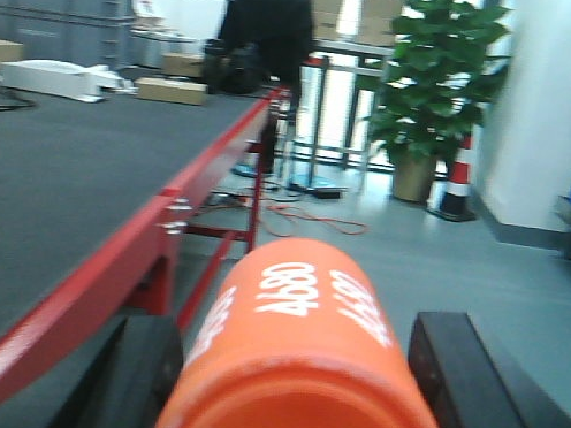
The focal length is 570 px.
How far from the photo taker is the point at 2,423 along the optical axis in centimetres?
7.8

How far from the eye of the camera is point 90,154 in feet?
4.211

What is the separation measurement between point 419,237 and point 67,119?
186.6cm

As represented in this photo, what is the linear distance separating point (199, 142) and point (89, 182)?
1.366 ft

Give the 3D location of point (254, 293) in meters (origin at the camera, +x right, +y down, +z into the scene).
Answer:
(-0.007, 0.018, 0.127)

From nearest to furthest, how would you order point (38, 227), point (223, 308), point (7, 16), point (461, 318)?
1. point (461, 318)
2. point (223, 308)
3. point (38, 227)
4. point (7, 16)

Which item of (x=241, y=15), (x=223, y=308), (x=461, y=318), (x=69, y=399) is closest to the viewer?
(x=69, y=399)

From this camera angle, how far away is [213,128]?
1.656 metres

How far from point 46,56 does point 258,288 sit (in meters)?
2.322

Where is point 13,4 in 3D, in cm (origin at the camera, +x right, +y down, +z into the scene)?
(-101.9, -78.8, 212.1)

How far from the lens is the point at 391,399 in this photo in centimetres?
8.5

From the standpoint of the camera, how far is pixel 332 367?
0.087 m

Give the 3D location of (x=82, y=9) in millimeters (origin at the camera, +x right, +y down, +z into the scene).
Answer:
(-757, -764, 2111)

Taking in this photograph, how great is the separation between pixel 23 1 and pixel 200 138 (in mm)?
1120

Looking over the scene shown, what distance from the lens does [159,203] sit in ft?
3.462

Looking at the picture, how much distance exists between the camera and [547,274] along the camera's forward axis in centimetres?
264.7

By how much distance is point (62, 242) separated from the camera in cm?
85.3

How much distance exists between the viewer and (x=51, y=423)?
0.259 ft

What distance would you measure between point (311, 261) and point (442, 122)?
307.9 centimetres

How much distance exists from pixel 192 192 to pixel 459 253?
1.870 meters

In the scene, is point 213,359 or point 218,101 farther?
point 218,101

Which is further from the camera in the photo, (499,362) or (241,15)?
(241,15)

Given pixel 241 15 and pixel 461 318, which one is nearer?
pixel 461 318
